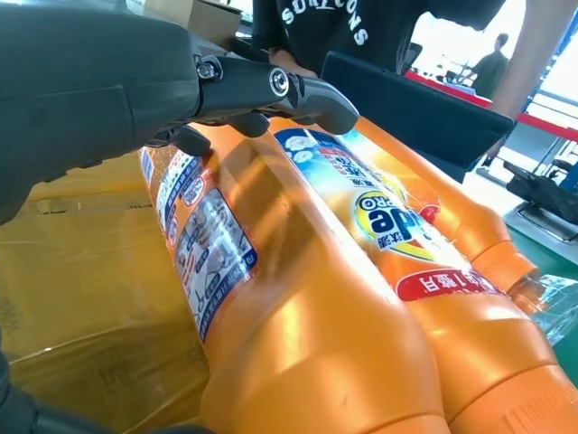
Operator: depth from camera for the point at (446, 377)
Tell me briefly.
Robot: 150mm or so.
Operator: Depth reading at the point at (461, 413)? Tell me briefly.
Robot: Roughly 144mm from the viewpoint.
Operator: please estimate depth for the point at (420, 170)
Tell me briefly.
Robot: Somewhere near 307mm.
